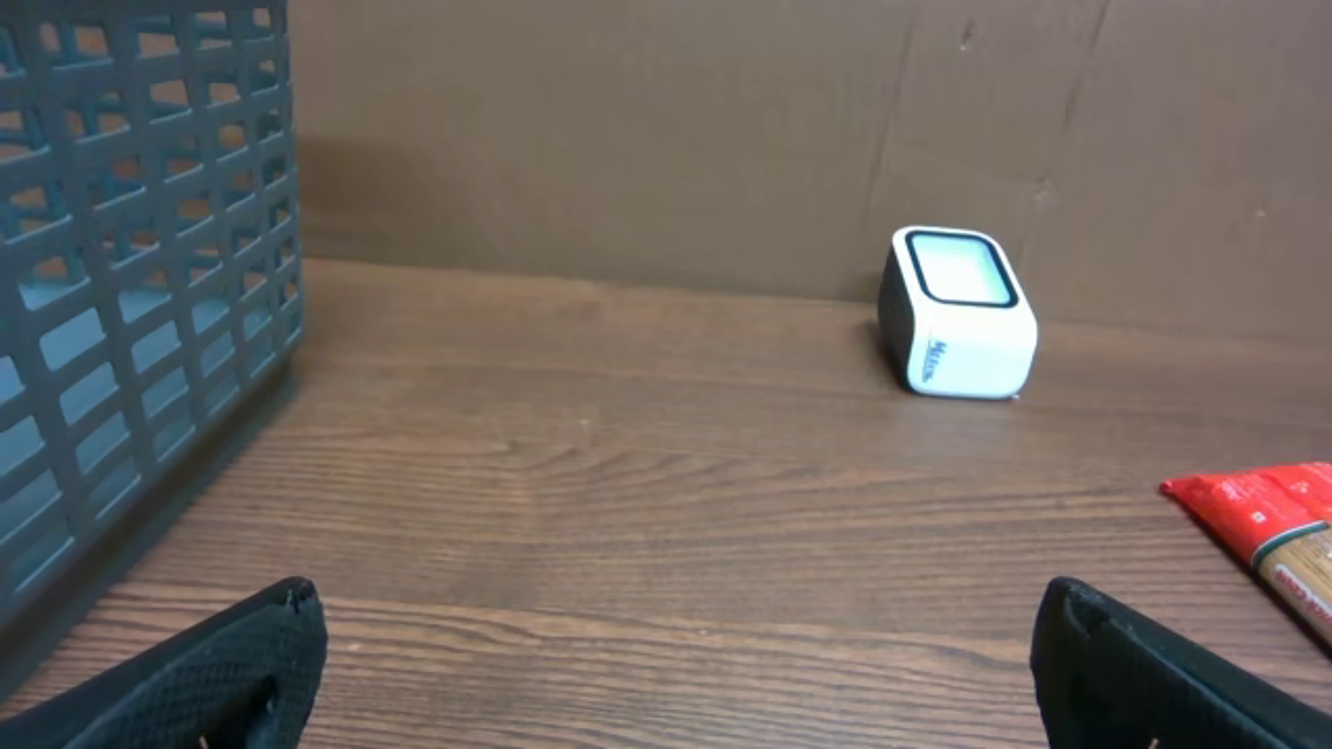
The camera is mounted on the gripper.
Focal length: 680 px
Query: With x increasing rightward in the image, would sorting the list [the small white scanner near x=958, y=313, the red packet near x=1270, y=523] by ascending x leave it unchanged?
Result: yes
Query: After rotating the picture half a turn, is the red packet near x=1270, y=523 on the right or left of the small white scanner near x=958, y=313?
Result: left
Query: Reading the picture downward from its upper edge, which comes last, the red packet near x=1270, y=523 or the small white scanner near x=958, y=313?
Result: the red packet
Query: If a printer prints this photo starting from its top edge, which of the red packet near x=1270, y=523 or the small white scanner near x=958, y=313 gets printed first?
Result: the small white scanner
